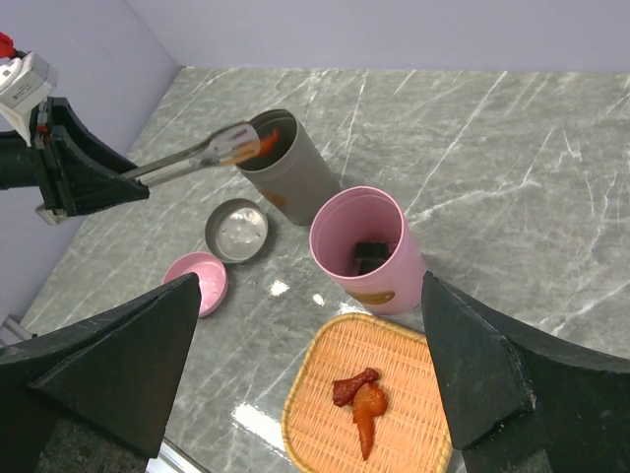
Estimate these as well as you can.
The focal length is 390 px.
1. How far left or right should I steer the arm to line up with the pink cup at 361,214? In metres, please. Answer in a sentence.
Measured sideways from the fingers, the position of the pink cup at 361,214 is 0.05 metres to the right.
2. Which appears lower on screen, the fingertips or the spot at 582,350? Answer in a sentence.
The spot at 582,350 is lower in the camera image.
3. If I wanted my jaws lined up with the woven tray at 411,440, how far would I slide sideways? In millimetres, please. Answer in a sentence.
Taken left-right from the claw, the woven tray at 411,440 is located 105 millimetres to the right.
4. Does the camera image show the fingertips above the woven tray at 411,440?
Yes.
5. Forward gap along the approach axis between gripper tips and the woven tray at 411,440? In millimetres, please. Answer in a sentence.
Along where the gripper points, the separation between its tips and the woven tray at 411,440 is 17 millimetres.
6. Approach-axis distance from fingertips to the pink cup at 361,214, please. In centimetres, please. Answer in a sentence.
Looking down the gripper's axis, the fingertips are behind the pink cup at 361,214 by 24 centimetres.
